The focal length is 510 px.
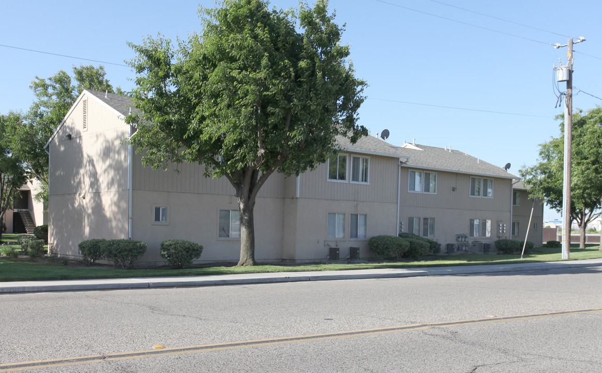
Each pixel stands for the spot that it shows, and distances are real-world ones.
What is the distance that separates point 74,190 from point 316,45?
13.9 metres

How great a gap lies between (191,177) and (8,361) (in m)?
15.4

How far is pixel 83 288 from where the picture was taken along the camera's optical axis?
12.6 metres

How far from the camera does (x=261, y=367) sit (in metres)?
5.81

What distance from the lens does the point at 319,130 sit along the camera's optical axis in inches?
648

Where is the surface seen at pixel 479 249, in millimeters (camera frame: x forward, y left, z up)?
(32344, -11398, -4008)

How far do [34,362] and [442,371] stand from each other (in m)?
4.65

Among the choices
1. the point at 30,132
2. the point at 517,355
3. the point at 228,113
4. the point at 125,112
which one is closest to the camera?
the point at 517,355

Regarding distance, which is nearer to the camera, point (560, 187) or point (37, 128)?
point (37, 128)

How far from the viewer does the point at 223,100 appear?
15.7 meters

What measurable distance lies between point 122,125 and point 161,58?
14.1 feet

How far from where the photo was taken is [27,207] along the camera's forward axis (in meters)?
48.8

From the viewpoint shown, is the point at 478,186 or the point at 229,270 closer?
the point at 229,270

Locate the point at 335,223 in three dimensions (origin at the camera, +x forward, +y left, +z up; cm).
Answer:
(2431, -165, -177)

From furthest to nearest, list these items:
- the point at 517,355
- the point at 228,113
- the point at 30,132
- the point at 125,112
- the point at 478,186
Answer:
the point at 478,186
the point at 30,132
the point at 125,112
the point at 228,113
the point at 517,355

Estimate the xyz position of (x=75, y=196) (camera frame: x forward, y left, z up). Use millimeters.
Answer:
(23391, 10366, -441)

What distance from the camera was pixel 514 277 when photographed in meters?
17.4

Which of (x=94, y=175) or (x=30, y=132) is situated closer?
(x=94, y=175)

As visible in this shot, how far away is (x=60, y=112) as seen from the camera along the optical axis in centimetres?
2927

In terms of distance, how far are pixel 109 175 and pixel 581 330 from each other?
17849 millimetres

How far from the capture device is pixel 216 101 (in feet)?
53.8

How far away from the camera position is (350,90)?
55.8ft

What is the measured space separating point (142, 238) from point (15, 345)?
13187 millimetres
